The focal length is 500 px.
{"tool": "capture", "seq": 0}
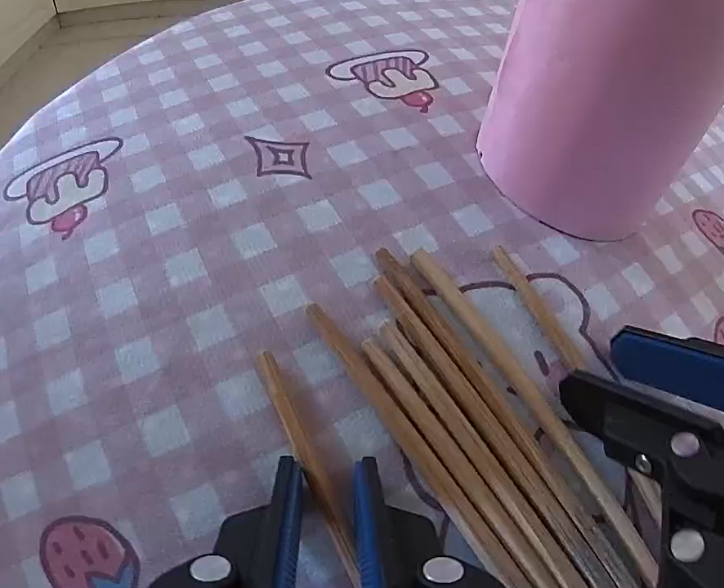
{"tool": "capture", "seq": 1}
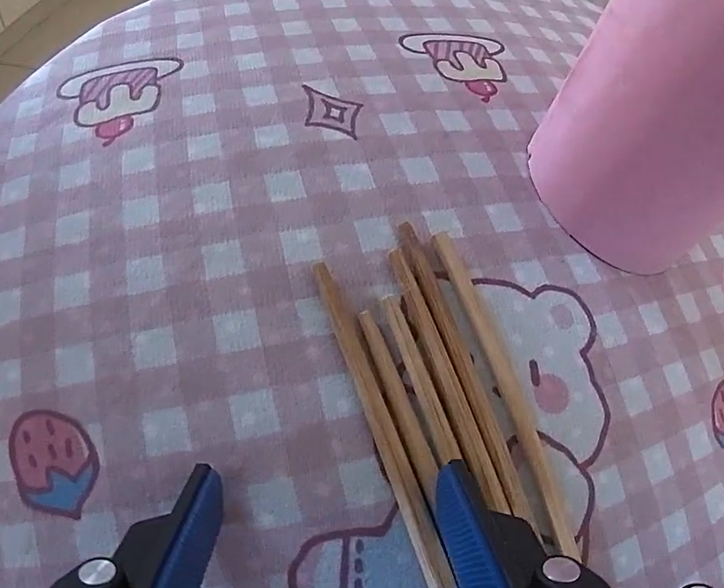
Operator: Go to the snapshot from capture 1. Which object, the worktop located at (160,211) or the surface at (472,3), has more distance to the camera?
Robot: surface at (472,3)
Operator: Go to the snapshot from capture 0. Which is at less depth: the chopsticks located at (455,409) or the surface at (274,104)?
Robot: chopsticks located at (455,409)
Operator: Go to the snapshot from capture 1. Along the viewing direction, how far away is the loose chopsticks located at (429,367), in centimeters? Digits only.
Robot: 14.0
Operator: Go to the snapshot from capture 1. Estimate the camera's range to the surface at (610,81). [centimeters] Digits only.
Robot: 13.2
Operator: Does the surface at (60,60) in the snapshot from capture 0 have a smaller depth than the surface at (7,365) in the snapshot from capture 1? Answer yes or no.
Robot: No
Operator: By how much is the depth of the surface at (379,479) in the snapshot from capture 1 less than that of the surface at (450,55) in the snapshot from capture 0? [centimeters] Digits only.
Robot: 11.6
